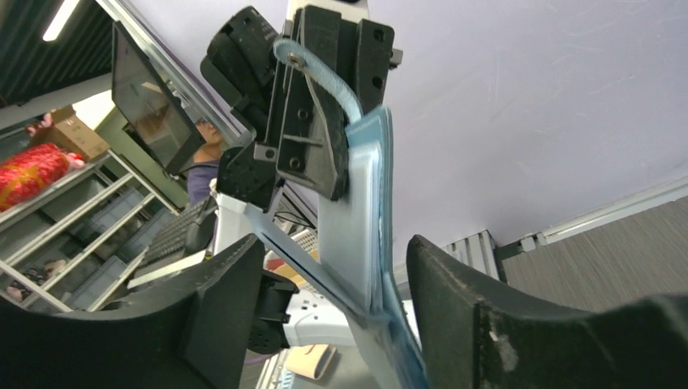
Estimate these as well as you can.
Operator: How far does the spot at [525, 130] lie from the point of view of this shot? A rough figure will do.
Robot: 60 cm
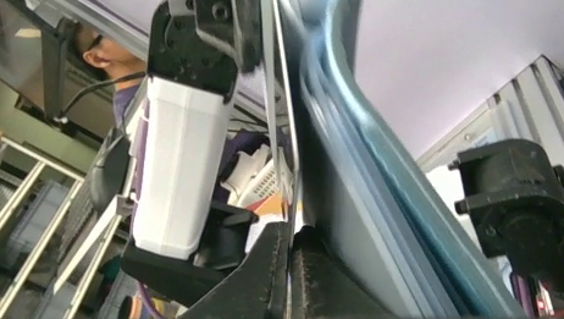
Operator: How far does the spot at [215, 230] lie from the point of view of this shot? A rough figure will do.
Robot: 48 cm
